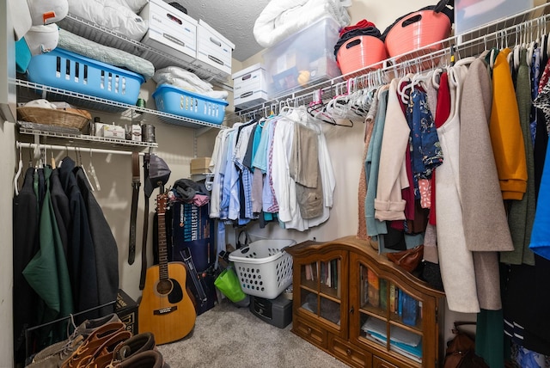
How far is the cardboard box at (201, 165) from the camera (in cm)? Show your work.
Opposite edges: (189, 165), (209, 165)
Actual span ≈ 18.3 cm
Span in the image = 209 - 189 = 20 px
Focal length ≈ 230 px
Depth = focal length × actual span / span in the image = 230 × 18.3 / 20 = 210.4 cm
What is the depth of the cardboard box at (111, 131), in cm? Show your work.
Opposite edges: (98, 130), (125, 133)
Actual span ≈ 18.6 cm
Span in the image = √((125 - 98)² + (133 - 130)²) = 27 px
Depth = focal length × actual span / span in the image = 230 × 18.6 / 27 = 158.4 cm
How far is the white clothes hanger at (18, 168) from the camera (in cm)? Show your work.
Opposite edges: (21, 147), (15, 195)
Actual span ≈ 25.4 cm
Span in the image = √((21 - 15)² + (195 - 147)²) = 48 px
Depth = focal length × actual span / span in the image = 230 × 25.4 / 48 = 121.7 cm
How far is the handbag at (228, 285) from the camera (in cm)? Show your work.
Opposite edges: (223, 270), (238, 302)
Actual span ≈ 28.9 cm
Span in the image = √((238 - 223)² + (302 - 270)²) = 35 px
Depth = focal length × actual span / span in the image = 230 × 28.9 / 35 = 189.9 cm
